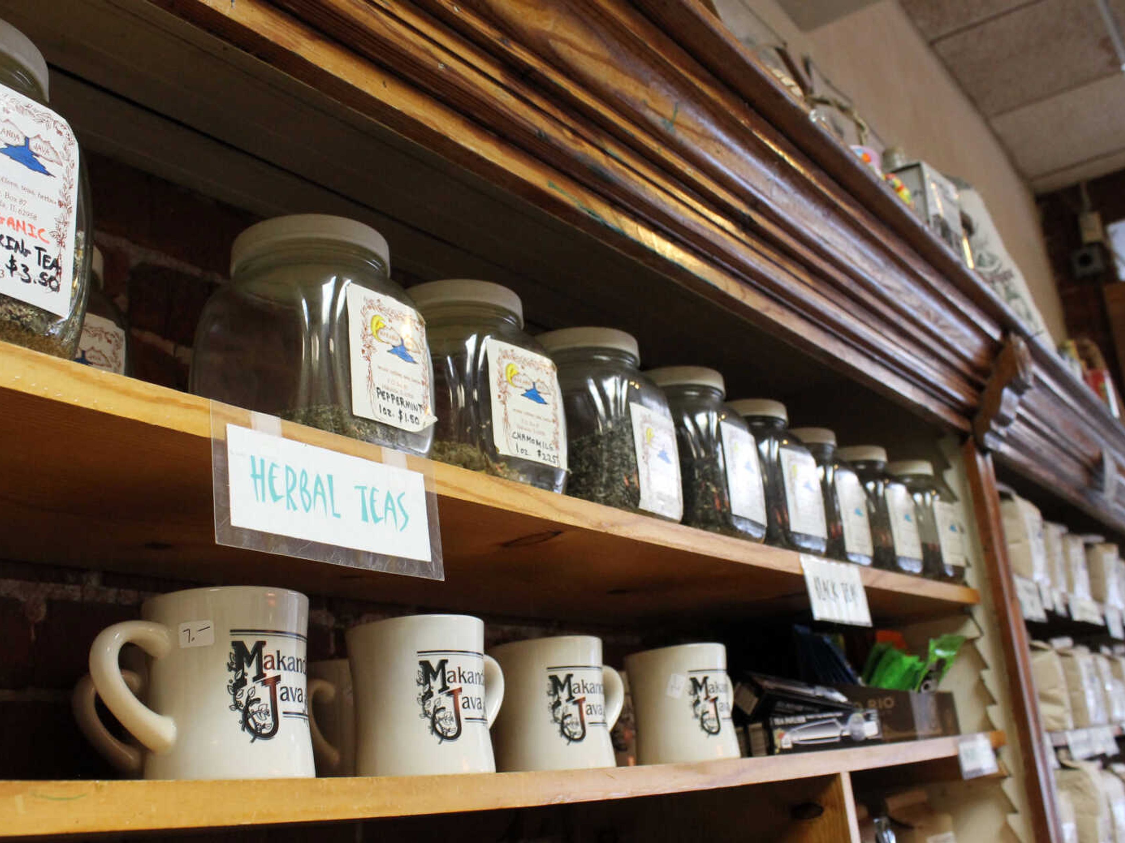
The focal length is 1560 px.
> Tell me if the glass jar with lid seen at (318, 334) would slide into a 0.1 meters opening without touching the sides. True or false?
false
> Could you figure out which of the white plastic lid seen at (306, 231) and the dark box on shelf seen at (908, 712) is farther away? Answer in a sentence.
Checking the white plastic lid seen at (306, 231) against the dark box on shelf seen at (908, 712), the farther from the camera turns out to be the dark box on shelf.
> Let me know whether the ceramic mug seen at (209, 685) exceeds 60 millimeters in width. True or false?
true
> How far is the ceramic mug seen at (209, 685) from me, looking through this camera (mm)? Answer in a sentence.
Measured from the camera, the ceramic mug seen at (209, 685) is 790 millimeters away.
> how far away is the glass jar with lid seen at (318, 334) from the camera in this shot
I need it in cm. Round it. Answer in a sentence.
The distance between the lens and the glass jar with lid seen at (318, 334) is 86 centimeters.
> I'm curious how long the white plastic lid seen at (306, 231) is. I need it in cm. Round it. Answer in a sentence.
The estimate for the length of the white plastic lid seen at (306, 231) is 9 centimeters.
